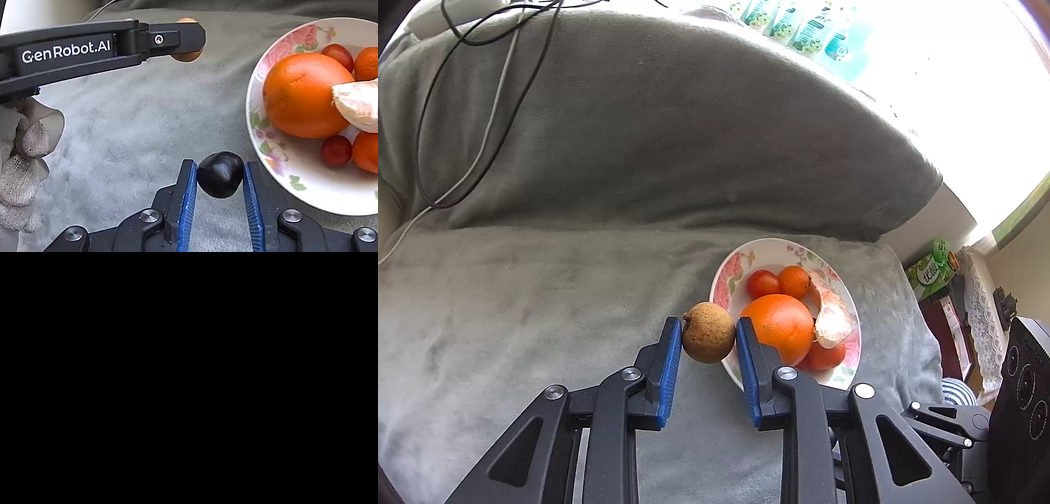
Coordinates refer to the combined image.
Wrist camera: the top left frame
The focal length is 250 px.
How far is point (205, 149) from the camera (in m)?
0.227
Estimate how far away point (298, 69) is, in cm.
16.0
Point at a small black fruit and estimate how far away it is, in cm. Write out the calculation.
Location: (220, 174)
Endpoints: (220, 151), (220, 199)
Size in the image = 199 − 151 = 48 px
True size ≈ 2.3 cm
Distance from the camera = focal length × true size ÷ size in the image = 250 × 2.3 ÷ 48 = 12.0 cm
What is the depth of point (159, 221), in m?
0.074
